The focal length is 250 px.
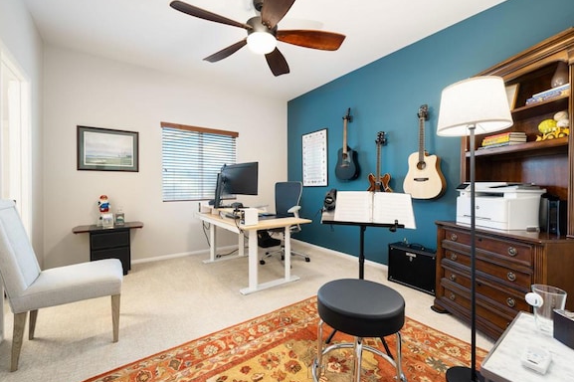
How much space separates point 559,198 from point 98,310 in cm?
369

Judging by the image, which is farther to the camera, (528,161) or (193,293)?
(193,293)

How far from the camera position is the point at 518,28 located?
2041 mm

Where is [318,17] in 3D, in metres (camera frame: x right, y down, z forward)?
(0.31, -1.67, 2.36)

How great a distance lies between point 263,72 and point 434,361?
3.61 metres

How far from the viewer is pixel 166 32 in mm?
2633

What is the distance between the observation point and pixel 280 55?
7.68ft

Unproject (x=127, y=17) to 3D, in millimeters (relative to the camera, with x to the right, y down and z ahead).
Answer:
(-1516, -1664, 2407)

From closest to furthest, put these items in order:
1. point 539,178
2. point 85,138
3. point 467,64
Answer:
point 539,178 → point 467,64 → point 85,138

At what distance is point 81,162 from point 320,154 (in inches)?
128

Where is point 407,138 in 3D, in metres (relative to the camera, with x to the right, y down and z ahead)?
(1.42, -0.62, 2.90)

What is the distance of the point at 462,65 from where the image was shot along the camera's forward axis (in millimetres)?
2417

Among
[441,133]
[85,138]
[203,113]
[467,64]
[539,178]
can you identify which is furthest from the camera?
[203,113]

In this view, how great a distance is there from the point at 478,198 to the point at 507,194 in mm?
188

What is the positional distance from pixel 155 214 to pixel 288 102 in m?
3.04

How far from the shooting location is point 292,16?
7.69ft

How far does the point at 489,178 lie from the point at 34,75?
4.49 m

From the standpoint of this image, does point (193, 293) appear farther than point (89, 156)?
No

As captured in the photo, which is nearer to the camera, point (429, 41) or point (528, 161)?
point (528, 161)

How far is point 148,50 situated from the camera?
301 cm

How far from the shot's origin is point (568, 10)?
1.79 m

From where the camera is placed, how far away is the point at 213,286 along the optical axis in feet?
8.89

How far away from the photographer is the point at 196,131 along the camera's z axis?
396 centimetres
